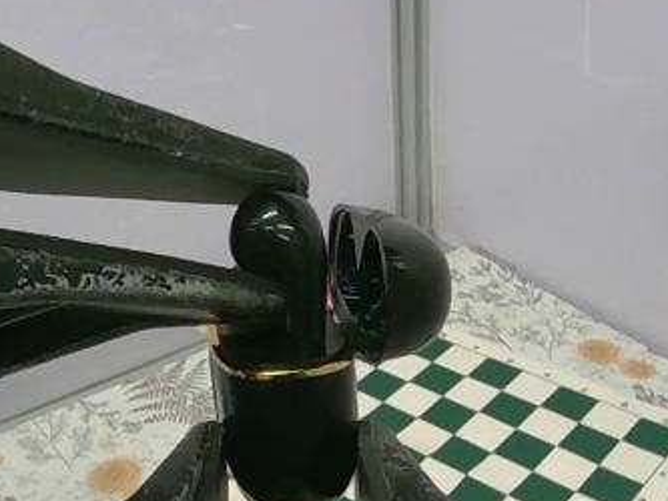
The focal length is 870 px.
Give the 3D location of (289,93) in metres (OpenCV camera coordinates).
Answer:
(-0.047, -0.160, 0.912)

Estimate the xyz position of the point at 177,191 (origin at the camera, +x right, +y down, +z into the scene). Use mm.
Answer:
(-26, -10, 145)

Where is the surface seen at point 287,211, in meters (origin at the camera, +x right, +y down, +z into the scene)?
(-0.007, -0.006, 0.137)

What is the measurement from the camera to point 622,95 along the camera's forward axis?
75.8cm

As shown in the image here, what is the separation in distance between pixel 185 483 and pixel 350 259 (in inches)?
1.92

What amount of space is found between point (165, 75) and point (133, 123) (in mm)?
725

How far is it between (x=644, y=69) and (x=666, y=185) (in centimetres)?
9.8

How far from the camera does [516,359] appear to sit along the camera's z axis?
2.660 ft

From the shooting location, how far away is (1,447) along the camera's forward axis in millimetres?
742

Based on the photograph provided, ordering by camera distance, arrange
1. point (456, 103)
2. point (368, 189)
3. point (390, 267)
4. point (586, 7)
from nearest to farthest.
point (390, 267) < point (586, 7) < point (456, 103) < point (368, 189)

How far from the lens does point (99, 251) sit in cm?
12.6

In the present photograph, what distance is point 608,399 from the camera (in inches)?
29.57

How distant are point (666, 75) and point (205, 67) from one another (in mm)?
412

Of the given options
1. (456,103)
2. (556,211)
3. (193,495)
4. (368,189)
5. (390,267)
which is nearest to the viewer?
(193,495)

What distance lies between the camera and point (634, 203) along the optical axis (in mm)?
782

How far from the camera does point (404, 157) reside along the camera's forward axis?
101.9cm

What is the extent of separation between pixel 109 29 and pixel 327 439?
714mm

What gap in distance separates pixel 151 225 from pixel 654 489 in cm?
53.1

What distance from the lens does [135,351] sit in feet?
2.901

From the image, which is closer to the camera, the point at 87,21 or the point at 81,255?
the point at 81,255

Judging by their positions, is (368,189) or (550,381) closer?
(550,381)

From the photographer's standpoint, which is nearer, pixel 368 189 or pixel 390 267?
pixel 390 267

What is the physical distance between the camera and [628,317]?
830 millimetres
